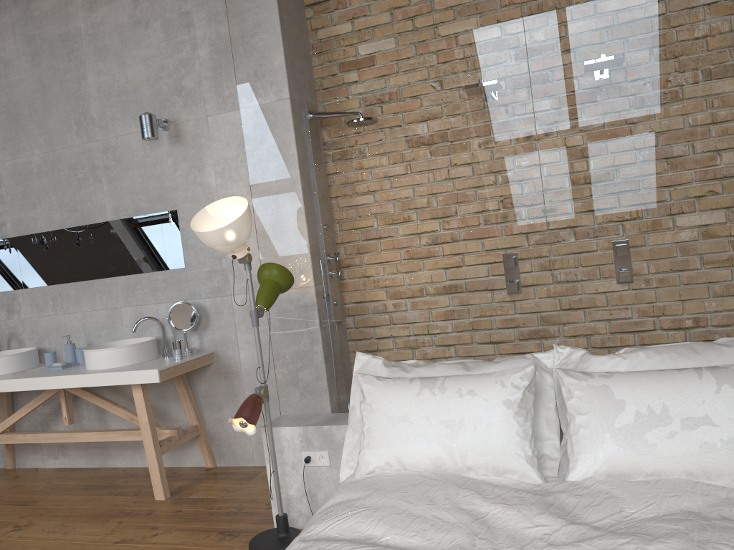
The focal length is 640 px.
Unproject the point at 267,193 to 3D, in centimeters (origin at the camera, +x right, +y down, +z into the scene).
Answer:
(-50, -41, 317)

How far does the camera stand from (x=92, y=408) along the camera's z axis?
4.45 m

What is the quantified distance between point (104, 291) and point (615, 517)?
356 cm

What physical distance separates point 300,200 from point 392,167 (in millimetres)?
491

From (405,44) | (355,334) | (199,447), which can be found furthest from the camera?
(199,447)

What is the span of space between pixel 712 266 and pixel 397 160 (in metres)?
1.40

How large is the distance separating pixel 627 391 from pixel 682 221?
0.82m

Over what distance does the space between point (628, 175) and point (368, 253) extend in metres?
1.18

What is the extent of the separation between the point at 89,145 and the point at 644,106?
3.45m

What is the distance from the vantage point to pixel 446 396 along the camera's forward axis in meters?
2.39

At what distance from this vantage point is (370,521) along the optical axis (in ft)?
6.72

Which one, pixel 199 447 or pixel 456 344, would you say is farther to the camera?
pixel 199 447

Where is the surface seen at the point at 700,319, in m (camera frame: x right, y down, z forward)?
(1.36, 0.18, 2.58)

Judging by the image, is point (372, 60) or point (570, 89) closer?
point (570, 89)

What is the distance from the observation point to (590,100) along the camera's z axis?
2.65m

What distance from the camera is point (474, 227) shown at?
285 cm

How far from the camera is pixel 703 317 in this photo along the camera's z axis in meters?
2.58

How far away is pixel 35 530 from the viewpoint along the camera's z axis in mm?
3438

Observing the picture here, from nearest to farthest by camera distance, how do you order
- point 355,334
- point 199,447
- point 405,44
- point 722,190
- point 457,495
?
point 457,495
point 722,190
point 405,44
point 355,334
point 199,447

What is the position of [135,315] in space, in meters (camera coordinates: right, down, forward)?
(-1.56, 0.27, 4.27)

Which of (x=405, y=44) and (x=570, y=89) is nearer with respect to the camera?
(x=570, y=89)

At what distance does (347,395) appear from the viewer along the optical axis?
312cm

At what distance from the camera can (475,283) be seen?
9.42 ft
